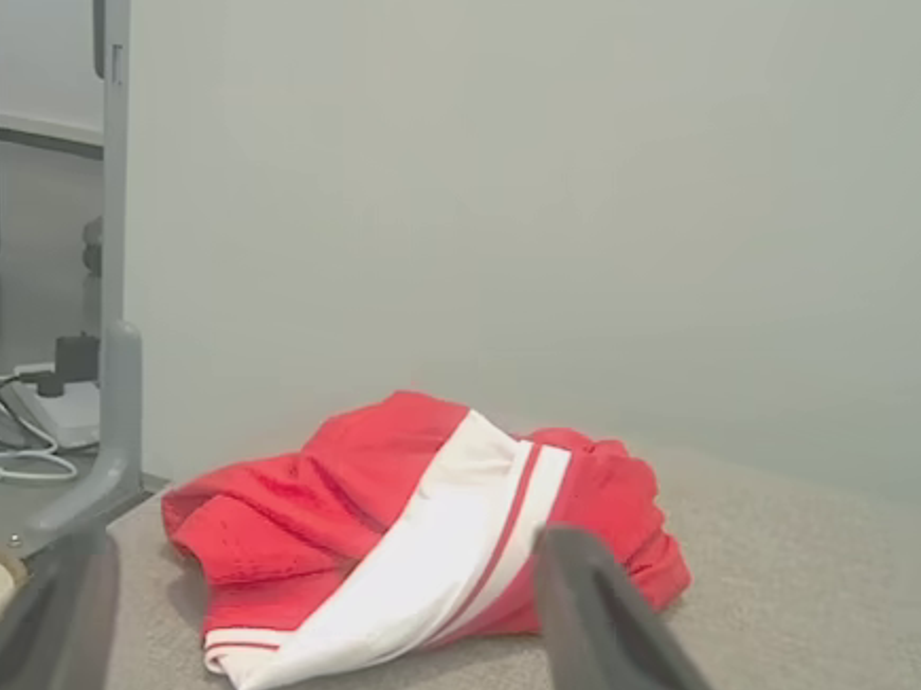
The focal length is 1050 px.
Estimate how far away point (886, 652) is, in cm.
37.6
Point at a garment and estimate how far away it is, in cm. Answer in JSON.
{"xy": [356, 538], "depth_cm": 37.6}
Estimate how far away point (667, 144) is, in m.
0.78
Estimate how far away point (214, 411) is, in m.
1.05
